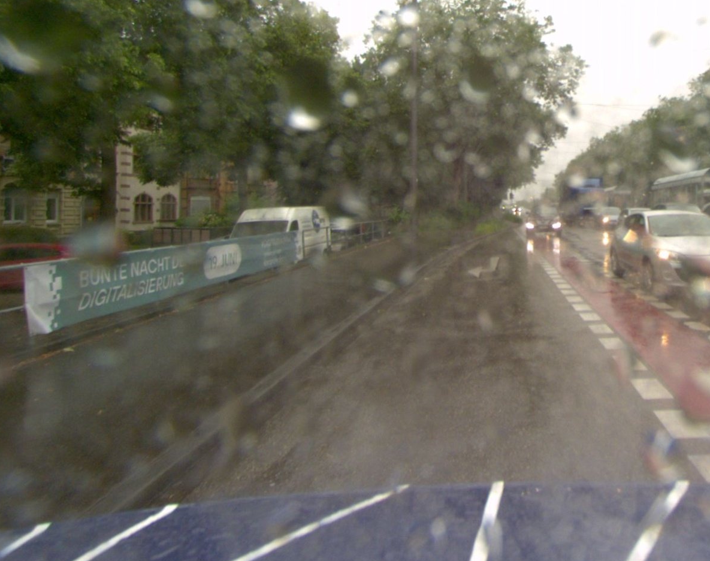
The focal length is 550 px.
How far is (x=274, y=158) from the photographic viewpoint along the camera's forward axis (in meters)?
29.4

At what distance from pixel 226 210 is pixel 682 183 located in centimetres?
3805

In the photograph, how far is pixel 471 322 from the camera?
7922mm

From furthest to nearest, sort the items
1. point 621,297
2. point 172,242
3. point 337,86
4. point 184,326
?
point 172,242 > point 337,86 > point 621,297 > point 184,326

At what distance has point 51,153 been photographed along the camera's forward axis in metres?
13.3

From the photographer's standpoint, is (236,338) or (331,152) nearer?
(236,338)

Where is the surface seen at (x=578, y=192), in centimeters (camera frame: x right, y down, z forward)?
(1676, -638, 3798)

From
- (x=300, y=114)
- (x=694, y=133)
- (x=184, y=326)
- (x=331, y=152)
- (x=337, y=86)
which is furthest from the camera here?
(x=694, y=133)

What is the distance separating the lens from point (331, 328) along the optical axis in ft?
25.4

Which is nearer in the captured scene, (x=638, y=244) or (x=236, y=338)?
(x=236, y=338)

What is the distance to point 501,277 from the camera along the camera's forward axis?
1230 cm

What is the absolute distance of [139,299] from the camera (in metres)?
8.11

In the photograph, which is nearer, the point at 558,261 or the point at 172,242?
the point at 558,261

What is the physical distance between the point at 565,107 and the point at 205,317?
1466 inches

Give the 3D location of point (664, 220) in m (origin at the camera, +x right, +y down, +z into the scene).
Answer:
(5.84, -1.06, 9.25)

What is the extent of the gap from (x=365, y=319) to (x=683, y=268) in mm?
5055

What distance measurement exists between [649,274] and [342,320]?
505cm

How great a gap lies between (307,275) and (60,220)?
3139 cm

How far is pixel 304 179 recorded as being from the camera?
135ft

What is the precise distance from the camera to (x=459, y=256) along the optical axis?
58.1ft

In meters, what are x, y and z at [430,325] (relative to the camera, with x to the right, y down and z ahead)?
(1.15, 0.66, 8.02)

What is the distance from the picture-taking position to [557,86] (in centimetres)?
3880

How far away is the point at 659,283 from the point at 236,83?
18.4 m
